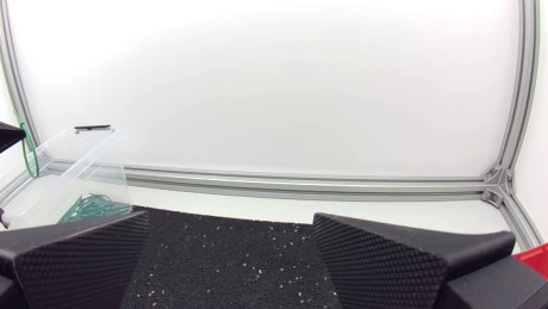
Query: Between pixel (150,54) and pixel (247,214), how far is it?
a) 206 mm
b) 375 mm
Result: b) 375 mm
Query: Pixel (97,236) is how far from pixel (110,50)?
a) 171 mm
b) 313 mm
c) 574 mm
Result: c) 574 mm
Query: distance camera pixel (371,254)
a) 415 mm
b) 69 mm
c) 228 mm
d) 125 mm
Result: b) 69 mm
Query: Depth of pixel (141,97) from the viewer?
a) 529 mm
b) 281 mm
Result: a) 529 mm
